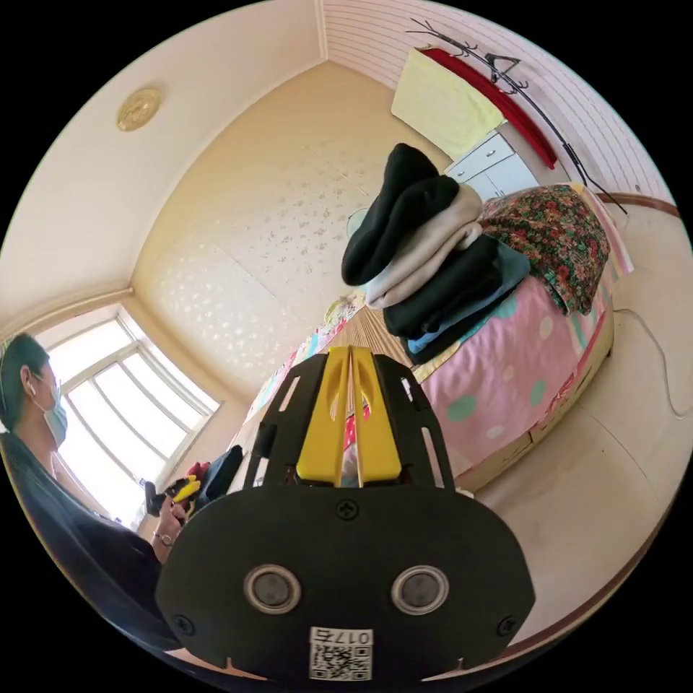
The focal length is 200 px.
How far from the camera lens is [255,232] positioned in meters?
1.63

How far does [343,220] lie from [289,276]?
2.425 ft

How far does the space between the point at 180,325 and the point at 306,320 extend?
1701 millimetres

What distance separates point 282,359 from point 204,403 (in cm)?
119.6

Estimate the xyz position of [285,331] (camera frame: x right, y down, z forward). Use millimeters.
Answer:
(-653, -233, 2076)

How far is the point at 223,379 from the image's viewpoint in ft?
7.67

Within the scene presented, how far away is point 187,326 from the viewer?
2.05 metres

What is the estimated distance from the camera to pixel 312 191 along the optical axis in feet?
4.86

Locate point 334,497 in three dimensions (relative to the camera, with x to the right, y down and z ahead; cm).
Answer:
(-0.3, 3.9, 4.6)

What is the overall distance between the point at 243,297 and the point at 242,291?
5.6 cm

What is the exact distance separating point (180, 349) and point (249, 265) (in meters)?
1.52

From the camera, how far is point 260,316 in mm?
2009

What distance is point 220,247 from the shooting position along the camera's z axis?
168.7 centimetres

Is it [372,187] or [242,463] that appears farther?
[372,187]

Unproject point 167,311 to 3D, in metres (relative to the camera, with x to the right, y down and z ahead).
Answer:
(-2.312, -0.541, 1.956)

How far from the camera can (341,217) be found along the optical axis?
1594 mm

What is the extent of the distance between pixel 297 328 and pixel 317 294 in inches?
16.68

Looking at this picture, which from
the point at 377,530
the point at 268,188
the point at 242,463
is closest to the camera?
the point at 377,530

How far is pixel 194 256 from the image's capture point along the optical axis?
1709 mm

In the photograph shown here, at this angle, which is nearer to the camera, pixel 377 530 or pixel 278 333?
pixel 377 530

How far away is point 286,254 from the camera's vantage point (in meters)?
1.74

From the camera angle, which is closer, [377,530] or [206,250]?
[377,530]

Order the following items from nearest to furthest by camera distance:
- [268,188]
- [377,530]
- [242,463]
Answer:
[377,530] → [242,463] → [268,188]
